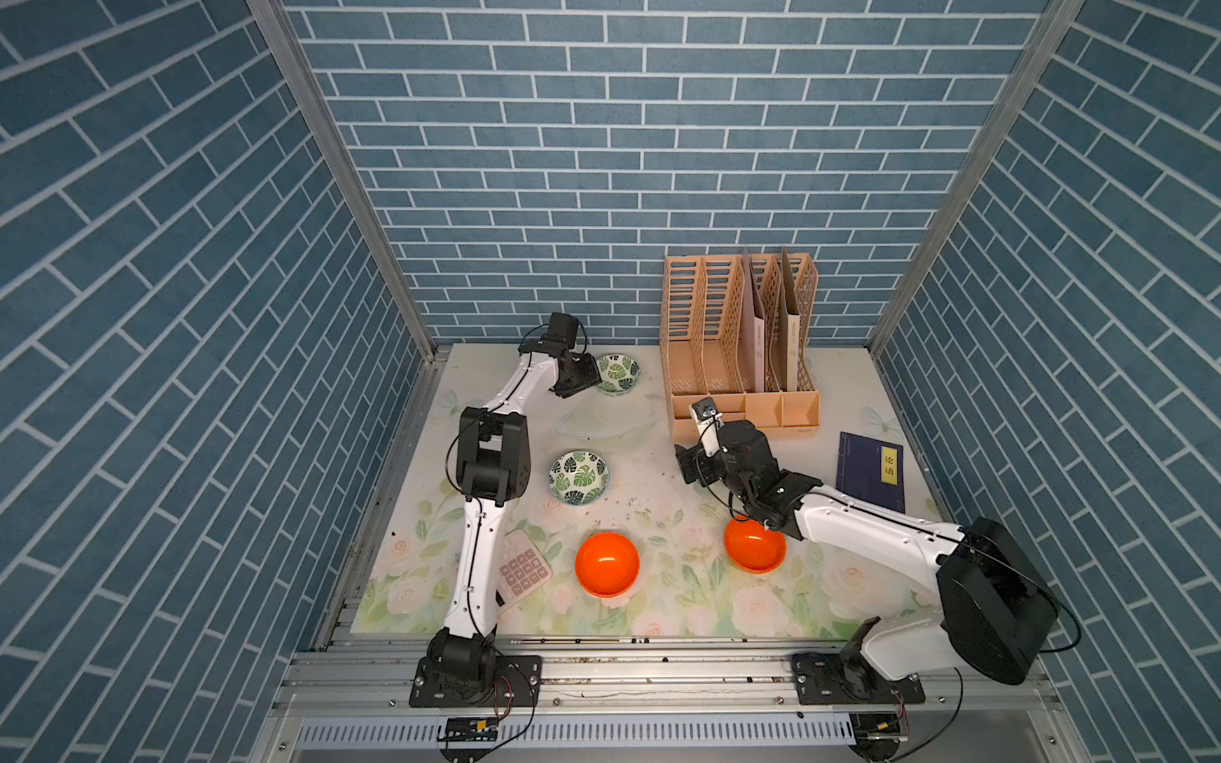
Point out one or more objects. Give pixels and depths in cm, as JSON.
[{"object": "aluminium base rail", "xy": [325, 717], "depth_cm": 72.7}, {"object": "beige desk file organizer", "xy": [728, 323], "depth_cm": 117.1}]
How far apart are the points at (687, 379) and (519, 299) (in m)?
0.458
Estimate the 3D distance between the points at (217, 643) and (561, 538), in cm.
50.8
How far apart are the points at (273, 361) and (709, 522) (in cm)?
80.0
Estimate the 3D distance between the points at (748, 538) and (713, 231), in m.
0.630
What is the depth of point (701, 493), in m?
0.972
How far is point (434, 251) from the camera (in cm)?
104.5
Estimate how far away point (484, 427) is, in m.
0.684
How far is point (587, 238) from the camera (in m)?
1.025
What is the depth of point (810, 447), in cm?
104.5
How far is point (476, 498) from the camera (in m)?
0.673
